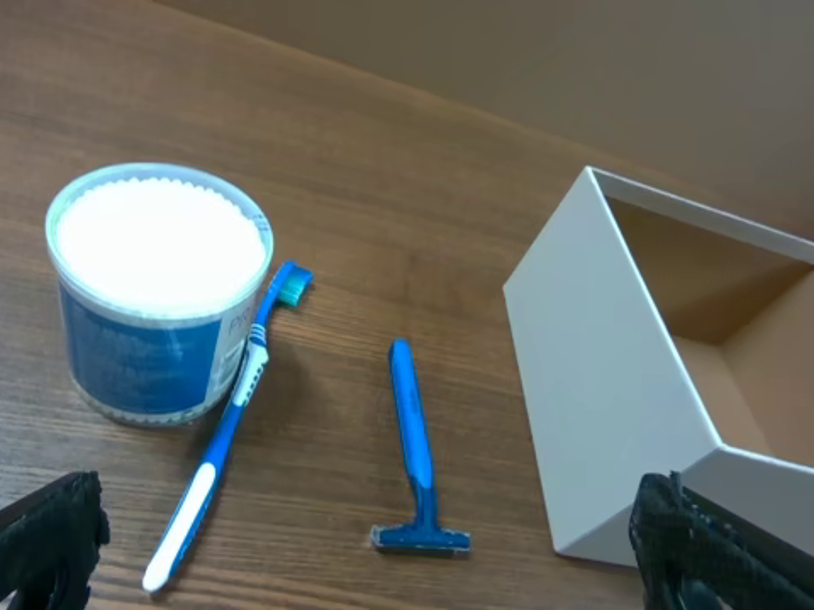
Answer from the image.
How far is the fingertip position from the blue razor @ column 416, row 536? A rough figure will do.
~15 cm
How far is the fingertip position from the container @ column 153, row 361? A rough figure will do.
~13 cm
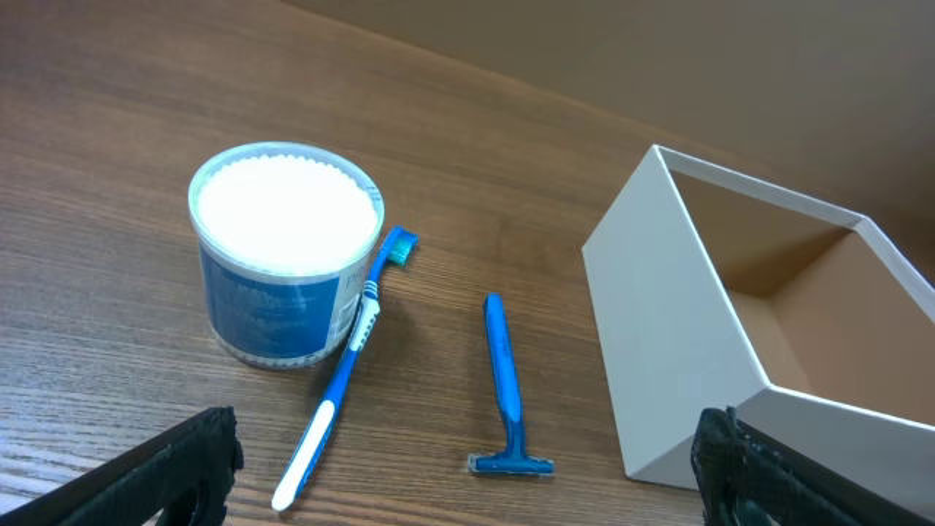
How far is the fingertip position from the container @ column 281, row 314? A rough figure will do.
~13 cm
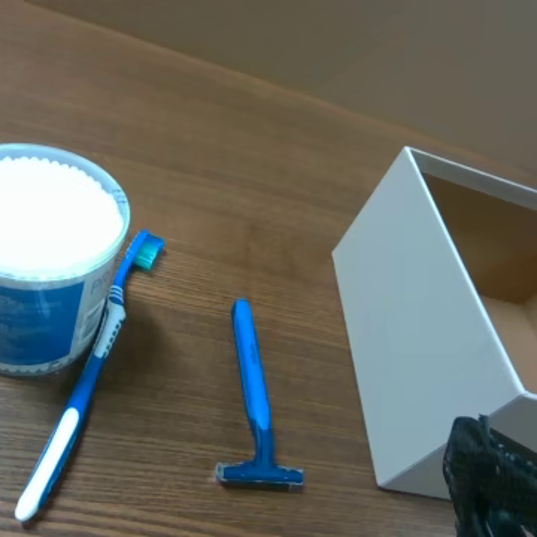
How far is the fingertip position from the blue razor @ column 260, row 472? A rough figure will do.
~15 cm
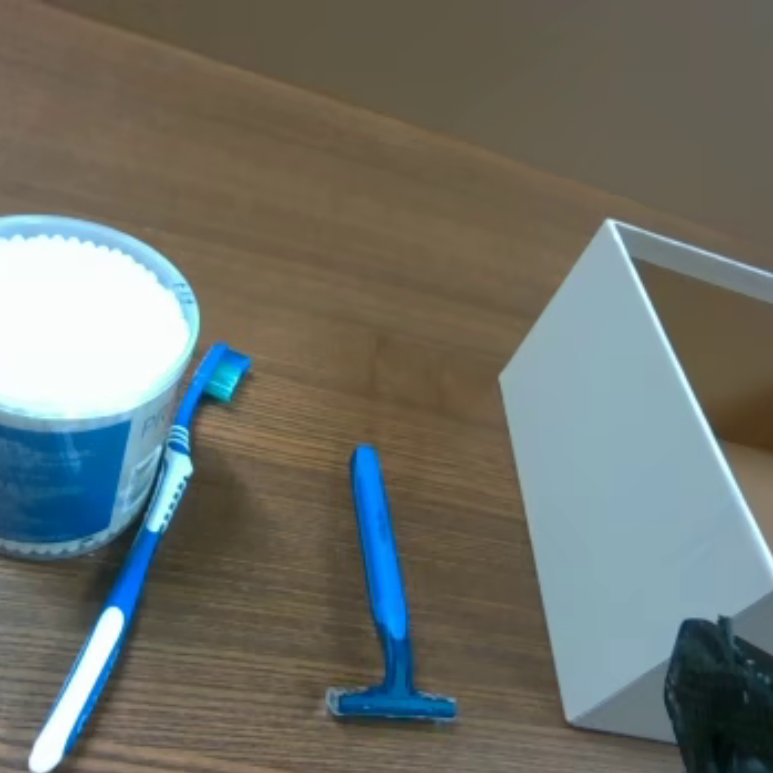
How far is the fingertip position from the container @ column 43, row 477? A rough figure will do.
~13 cm
